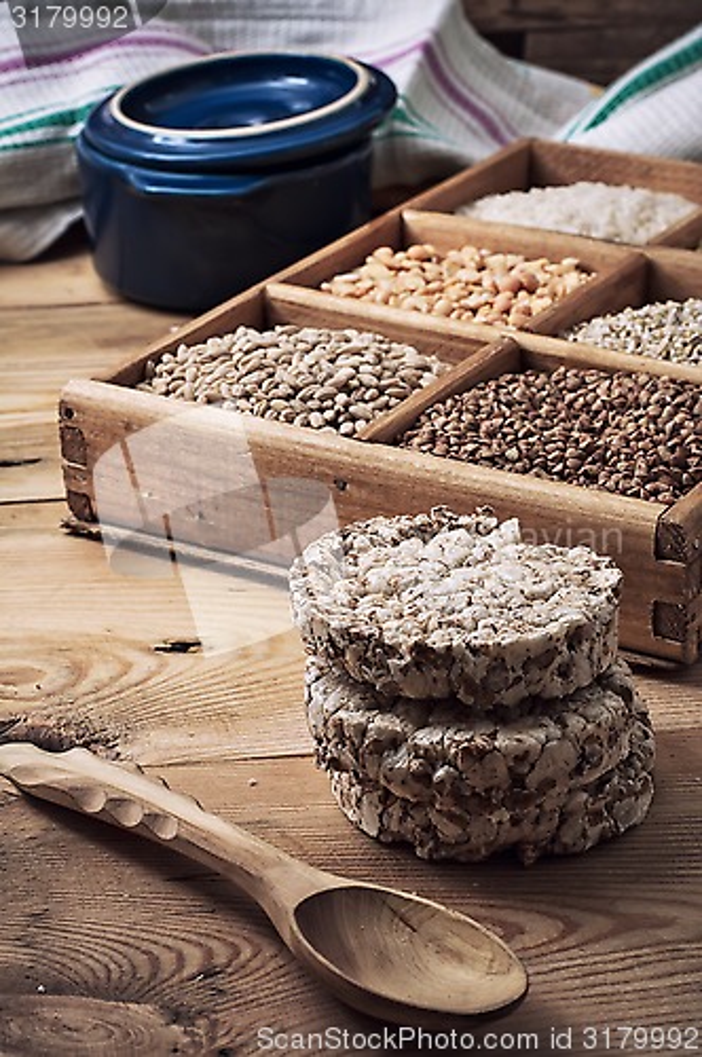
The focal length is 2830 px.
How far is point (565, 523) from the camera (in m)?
0.91
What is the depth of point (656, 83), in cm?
129.1
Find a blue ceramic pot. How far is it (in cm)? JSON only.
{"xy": [229, 172], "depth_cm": 114.9}
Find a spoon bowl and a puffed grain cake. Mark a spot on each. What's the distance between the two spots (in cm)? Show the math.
Spoon bowl: pixel (407, 956), depth ≈ 76.3 cm
Puffed grain cake: pixel (485, 768), depth ≈ 78.8 cm
Gap in the image plane ≈ 5.3 cm
Depth gap = 78.8 - 76.3 = 2.5 cm
Distance = √(gap in the image plane² + depth gap²) = √(5.3² + 2.5²) = 5.9 cm
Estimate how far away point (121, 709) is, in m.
0.89
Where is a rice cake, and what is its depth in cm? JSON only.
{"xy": [455, 609], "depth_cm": 80.1}
